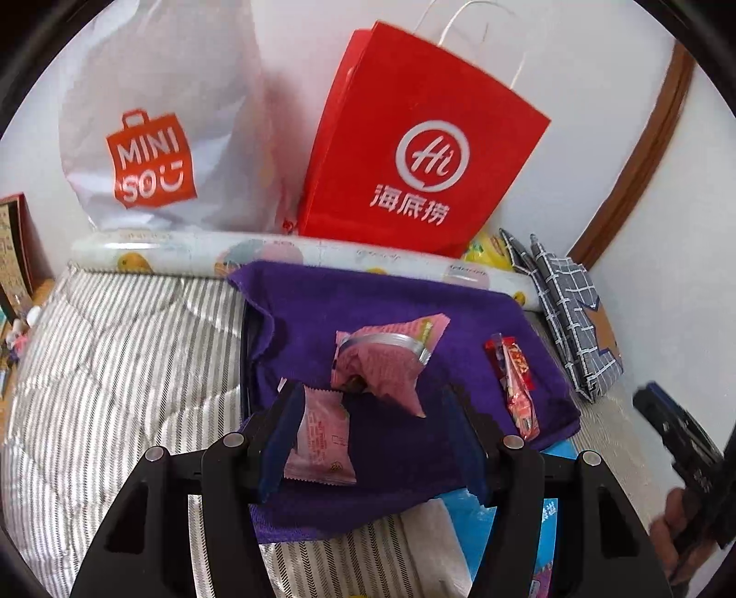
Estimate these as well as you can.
1. Where along the depth axis is the point at column 326, row 508, counting from the camera? Use centimeters.
12.6 cm.
2. How far back from the point at column 289, row 431 is the point at column 168, row 274 along the optical axis? Use centimeters.
About 13.2 cm further away.
3. whether the point at column 446, row 115 is farther from the viewer than the point at column 331, row 509
Write 1 for yes and 0 for no.
1
